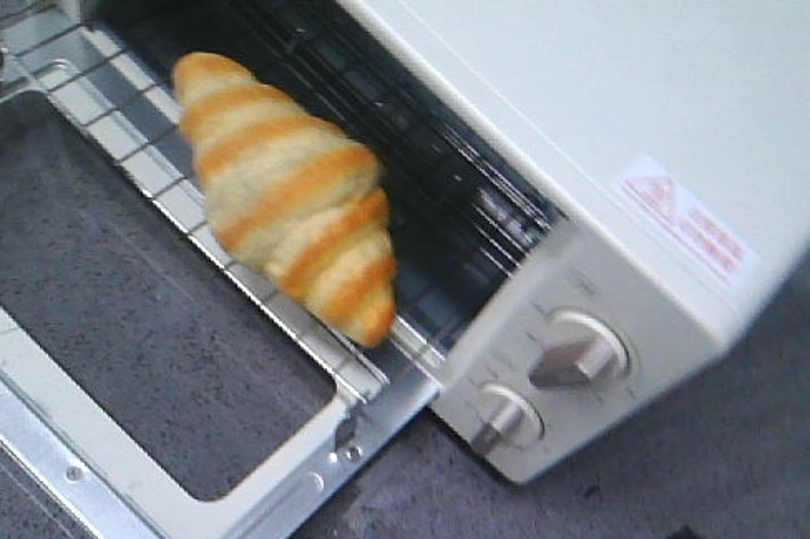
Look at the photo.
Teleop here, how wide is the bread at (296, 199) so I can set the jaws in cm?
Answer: 7.1 cm
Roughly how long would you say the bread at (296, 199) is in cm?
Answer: 11.4 cm
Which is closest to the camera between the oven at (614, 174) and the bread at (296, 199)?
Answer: the oven
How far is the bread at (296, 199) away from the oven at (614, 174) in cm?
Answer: 13.0 cm
